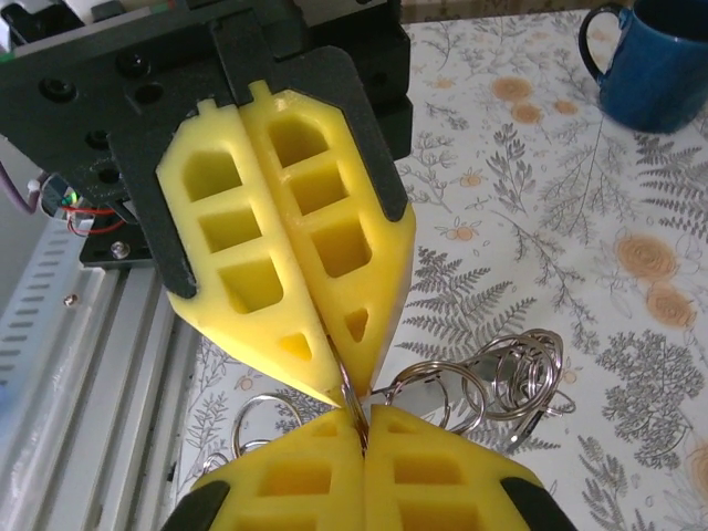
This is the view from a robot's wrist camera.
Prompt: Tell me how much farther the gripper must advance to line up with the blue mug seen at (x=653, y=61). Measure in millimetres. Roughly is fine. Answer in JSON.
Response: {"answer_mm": 298}

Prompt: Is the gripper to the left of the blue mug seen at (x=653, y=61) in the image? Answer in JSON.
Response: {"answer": true}

